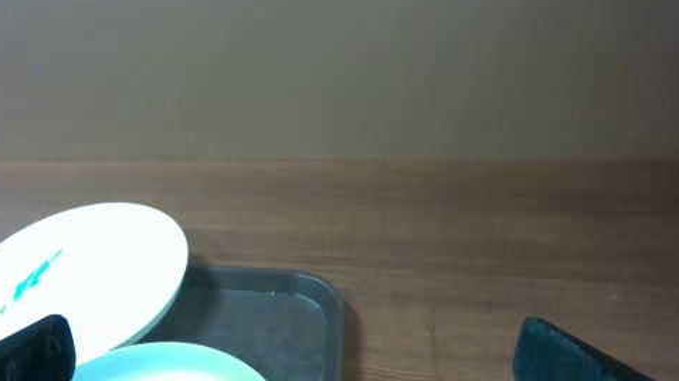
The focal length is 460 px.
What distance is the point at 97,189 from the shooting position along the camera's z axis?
22.14 inches

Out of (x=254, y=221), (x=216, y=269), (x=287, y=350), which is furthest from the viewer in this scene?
(x=254, y=221)

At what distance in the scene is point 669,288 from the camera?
404 millimetres

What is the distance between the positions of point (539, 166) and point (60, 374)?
24.14 inches

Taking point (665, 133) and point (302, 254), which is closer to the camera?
point (302, 254)

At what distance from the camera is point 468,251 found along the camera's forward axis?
17.64 inches

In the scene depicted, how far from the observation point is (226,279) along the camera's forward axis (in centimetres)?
39.1

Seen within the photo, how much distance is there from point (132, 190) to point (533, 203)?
1.558 feet

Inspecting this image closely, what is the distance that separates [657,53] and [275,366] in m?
0.55

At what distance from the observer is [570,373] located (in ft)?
0.27

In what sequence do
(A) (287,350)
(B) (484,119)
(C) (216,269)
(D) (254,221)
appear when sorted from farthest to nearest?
(B) (484,119) → (D) (254,221) → (C) (216,269) → (A) (287,350)

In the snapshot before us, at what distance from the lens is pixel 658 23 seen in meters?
0.54

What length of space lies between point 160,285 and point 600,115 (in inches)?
21.57

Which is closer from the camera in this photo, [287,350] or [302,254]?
[287,350]

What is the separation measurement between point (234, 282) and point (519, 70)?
420 millimetres

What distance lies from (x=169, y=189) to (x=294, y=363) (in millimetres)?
324

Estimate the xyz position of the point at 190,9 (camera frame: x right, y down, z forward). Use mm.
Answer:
(-182, -221, 536)

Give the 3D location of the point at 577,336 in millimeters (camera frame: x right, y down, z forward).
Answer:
(171, 105, 354)

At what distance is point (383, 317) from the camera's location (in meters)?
0.37

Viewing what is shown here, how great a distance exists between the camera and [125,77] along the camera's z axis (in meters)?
0.58

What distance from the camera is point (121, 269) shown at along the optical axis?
1.290ft

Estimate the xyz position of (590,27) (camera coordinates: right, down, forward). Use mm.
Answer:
(285, -187, 545)
